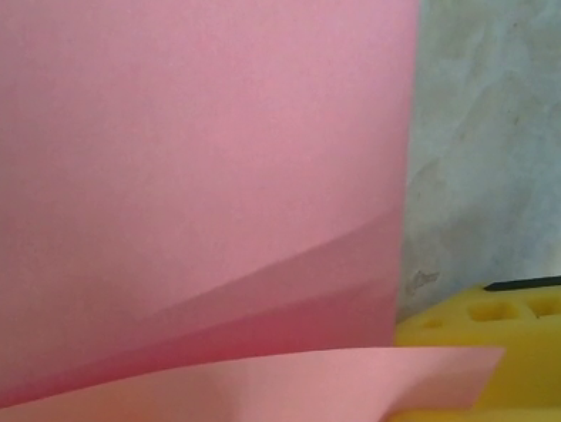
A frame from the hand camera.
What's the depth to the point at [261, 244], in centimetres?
Roughly 10.1 centimetres from the viewpoint.
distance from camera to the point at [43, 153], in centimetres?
Somewhere near 7.1 centimetres.
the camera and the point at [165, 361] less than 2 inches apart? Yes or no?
no
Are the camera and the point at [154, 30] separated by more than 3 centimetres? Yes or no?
yes
